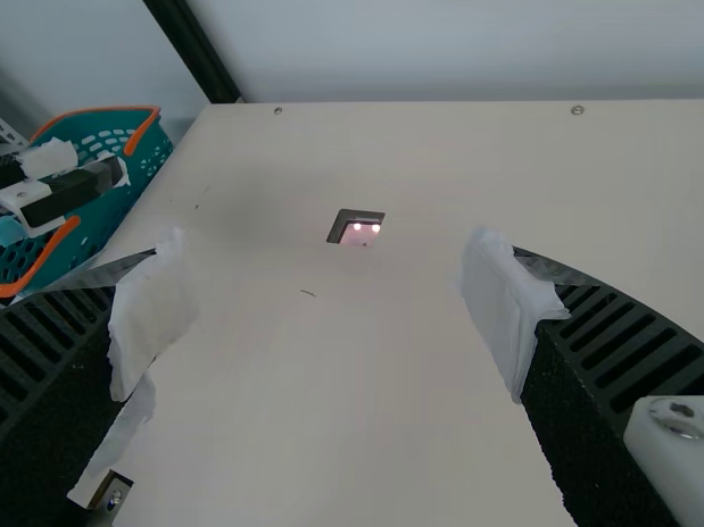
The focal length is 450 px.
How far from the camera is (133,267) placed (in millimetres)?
97

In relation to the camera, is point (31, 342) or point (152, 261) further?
point (152, 261)

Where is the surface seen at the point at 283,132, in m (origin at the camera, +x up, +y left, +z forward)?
(0.200, 0.104, 0.679)

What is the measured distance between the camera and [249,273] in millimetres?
551

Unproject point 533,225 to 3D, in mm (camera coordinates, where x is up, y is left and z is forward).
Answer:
(39, -188, 458)

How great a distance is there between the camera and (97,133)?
2.850 ft

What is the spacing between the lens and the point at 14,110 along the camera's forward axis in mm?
1193

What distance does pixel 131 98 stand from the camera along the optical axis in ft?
3.125

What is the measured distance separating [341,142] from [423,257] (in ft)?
0.767

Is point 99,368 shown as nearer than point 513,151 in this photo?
Yes

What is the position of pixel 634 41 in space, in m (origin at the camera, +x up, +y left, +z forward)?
(0.252, -0.320, 0.496)

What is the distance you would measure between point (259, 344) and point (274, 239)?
0.466 feet

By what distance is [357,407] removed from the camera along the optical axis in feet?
1.378

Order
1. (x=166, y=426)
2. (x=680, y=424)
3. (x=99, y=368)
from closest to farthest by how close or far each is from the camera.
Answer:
(x=680, y=424)
(x=99, y=368)
(x=166, y=426)

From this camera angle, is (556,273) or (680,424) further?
(556,273)

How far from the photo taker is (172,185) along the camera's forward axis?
0.700 m

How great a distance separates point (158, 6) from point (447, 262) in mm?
581

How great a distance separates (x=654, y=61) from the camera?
504 mm

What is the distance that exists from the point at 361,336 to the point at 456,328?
0.096 m

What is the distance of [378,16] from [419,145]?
185 mm

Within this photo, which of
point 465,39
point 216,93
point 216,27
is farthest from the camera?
point 216,93

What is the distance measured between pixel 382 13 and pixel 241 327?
442 mm

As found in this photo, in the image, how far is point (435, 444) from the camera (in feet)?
1.251
